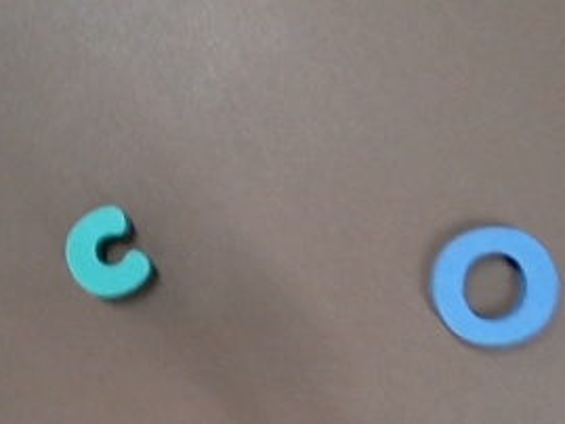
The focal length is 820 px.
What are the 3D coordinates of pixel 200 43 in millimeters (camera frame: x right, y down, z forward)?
(-24, -48, 241)

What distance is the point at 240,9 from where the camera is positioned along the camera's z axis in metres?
0.241

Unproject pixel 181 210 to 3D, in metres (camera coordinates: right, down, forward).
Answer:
(-0.030, 0.000, 0.238)

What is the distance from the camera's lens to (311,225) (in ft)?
0.773

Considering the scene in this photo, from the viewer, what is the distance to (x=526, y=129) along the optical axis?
235 mm

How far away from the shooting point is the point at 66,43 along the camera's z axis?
24.3cm

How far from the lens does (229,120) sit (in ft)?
0.785

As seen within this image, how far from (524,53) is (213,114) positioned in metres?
0.087

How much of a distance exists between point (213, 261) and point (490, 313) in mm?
80

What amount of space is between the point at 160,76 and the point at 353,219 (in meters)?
0.069

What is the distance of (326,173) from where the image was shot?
23.7 cm

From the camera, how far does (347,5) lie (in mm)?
240

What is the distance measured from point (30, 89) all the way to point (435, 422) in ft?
0.502

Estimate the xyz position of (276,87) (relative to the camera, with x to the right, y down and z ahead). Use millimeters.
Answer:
(-2, -35, 239)

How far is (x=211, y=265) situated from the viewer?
236mm

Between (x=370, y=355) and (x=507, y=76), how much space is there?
0.282 ft

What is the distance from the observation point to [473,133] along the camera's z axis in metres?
0.235

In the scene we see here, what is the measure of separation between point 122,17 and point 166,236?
6.5cm
